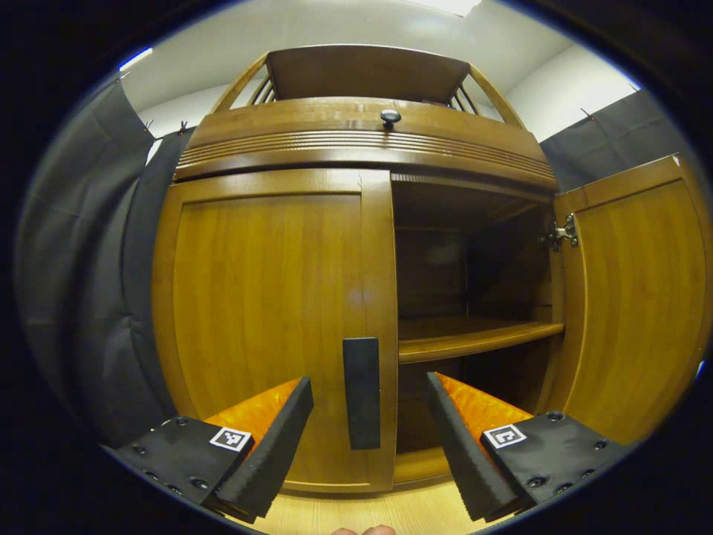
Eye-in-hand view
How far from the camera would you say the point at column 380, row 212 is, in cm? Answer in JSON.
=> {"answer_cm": 23.7}
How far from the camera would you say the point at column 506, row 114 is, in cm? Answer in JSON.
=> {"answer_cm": 31.9}
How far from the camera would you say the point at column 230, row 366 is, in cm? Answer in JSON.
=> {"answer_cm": 20.9}
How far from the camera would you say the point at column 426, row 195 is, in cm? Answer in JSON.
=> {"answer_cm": 31.0}
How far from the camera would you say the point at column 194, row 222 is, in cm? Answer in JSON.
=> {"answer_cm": 22.0}
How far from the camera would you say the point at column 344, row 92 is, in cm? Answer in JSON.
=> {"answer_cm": 58.1}
